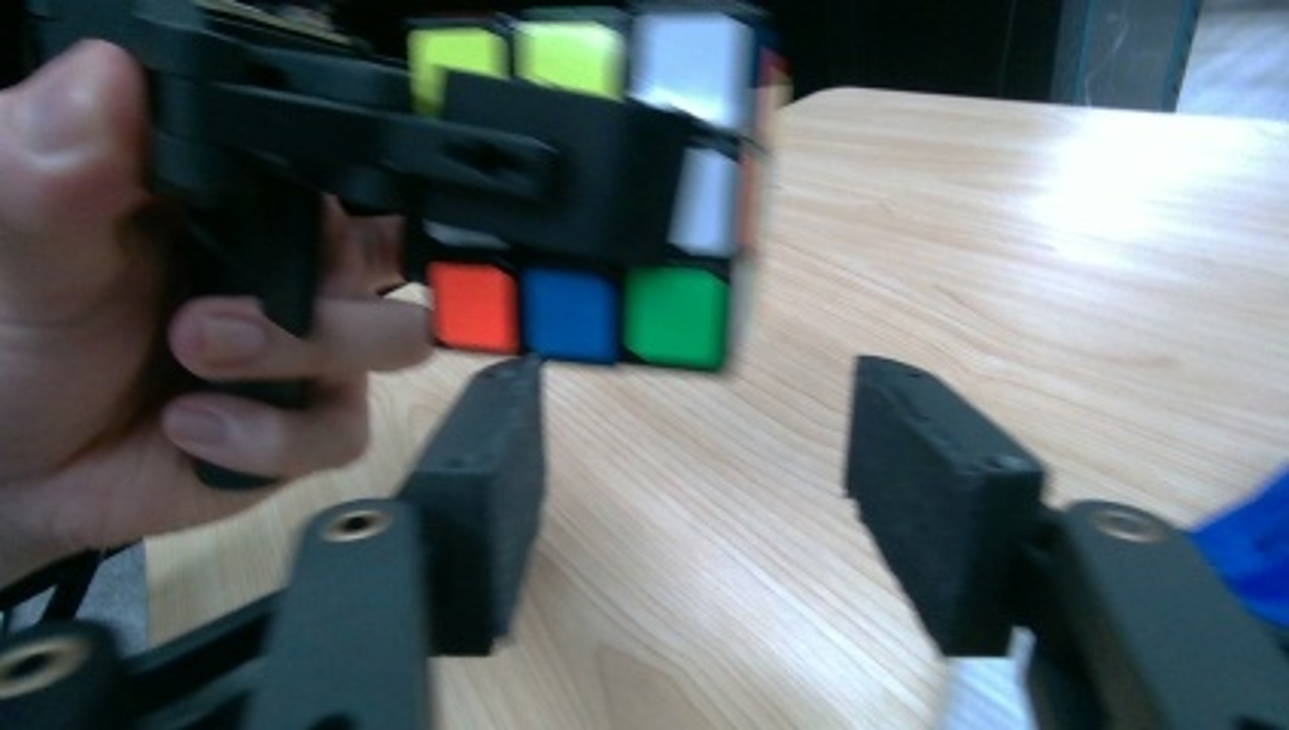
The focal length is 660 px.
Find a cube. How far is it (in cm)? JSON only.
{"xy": [609, 305], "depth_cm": 8.5}
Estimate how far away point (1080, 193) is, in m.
0.355
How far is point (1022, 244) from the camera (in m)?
0.328
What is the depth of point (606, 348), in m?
0.087
